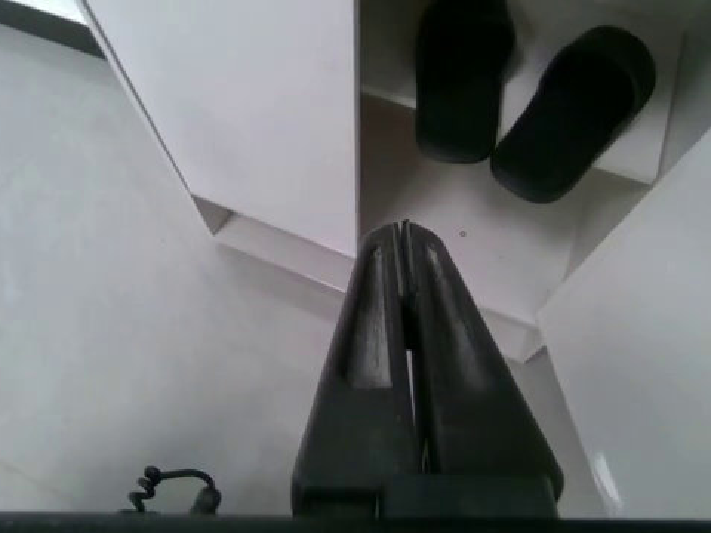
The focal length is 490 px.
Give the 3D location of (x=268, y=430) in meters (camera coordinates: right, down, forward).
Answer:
(-0.122, 0.232, 0.692)

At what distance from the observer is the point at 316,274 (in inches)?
30.68

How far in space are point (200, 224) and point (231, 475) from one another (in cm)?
41.3

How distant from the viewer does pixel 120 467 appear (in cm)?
69.3

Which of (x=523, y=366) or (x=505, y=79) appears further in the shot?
(x=523, y=366)

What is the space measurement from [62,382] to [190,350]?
0.200m

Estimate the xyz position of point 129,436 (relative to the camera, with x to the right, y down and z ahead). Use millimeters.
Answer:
(-325, 245, 708)

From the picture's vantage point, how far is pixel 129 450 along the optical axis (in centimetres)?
70.0

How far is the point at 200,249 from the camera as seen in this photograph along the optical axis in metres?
0.828

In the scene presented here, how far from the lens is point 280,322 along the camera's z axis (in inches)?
29.47

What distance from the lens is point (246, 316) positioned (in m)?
0.759

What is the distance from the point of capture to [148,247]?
834 mm

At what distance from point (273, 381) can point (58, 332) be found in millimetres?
359

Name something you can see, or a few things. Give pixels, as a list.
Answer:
- black slippers (569, 113)

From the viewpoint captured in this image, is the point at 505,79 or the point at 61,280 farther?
the point at 61,280

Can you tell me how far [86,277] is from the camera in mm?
816

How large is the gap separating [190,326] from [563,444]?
0.568 m
